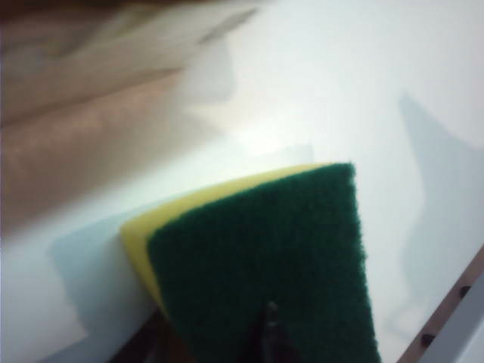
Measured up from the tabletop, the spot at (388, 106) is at 0 in.
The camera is 4 in above the tabletop.
